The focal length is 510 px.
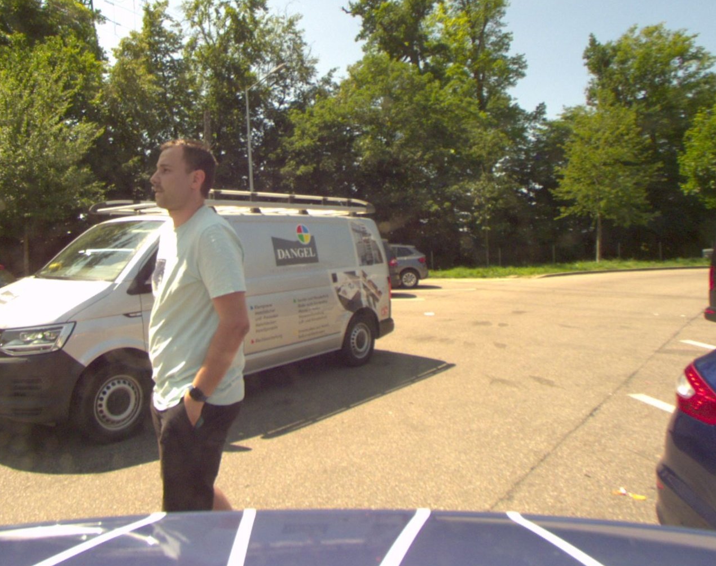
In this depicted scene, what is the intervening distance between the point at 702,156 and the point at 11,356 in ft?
110

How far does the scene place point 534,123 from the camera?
42005 millimetres

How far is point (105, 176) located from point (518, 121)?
27.1m

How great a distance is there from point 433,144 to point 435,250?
23.8 feet

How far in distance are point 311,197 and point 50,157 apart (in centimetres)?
1397

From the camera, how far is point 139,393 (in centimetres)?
171

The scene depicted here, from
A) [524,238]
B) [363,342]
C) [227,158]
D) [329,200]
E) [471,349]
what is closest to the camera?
[363,342]

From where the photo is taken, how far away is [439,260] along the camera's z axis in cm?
3308

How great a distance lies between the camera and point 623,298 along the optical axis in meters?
15.8

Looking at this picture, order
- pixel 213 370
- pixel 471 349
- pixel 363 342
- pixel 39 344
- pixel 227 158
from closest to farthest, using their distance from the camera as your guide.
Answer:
pixel 213 370 → pixel 39 344 → pixel 363 342 → pixel 471 349 → pixel 227 158

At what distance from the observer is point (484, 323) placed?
11.2 meters

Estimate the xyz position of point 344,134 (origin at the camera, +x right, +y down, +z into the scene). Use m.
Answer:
(-1.05, -8.89, 30.64)

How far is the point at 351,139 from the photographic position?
31315 mm

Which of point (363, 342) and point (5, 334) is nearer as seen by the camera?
point (5, 334)

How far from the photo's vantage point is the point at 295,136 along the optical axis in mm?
26495

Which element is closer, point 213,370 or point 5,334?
point 213,370

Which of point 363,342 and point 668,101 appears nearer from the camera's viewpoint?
point 363,342

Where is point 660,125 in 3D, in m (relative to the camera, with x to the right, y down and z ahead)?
(20.37, -11.16, 40.77)

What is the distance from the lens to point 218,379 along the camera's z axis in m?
1.61

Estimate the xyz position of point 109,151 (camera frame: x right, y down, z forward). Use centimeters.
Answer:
(-1258, -661, 2359)

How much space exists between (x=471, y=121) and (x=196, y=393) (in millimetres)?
34086

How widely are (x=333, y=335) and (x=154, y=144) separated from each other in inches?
895

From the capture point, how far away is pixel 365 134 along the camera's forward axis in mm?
29346
